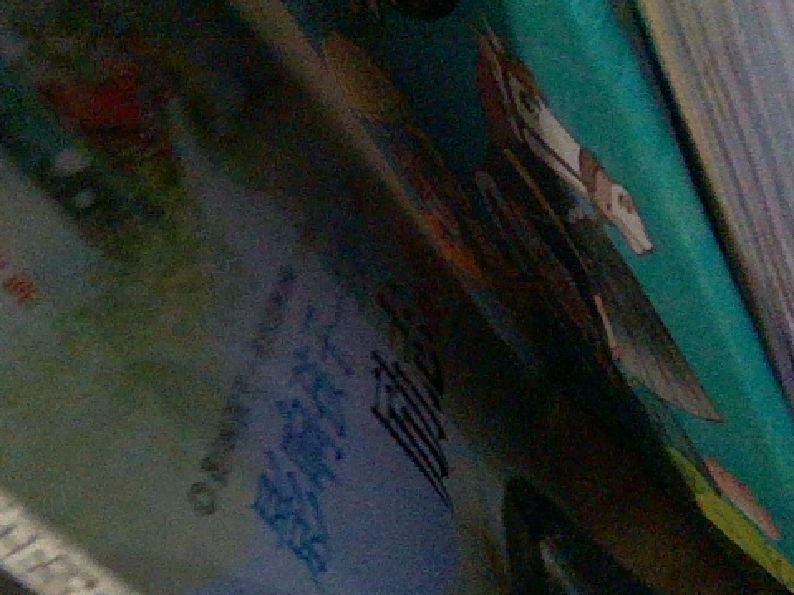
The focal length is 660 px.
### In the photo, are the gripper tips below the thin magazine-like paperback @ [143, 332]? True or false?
True

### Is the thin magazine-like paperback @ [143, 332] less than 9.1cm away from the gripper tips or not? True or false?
True

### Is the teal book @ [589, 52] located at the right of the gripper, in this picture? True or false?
True

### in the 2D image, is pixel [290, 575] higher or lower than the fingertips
Lower

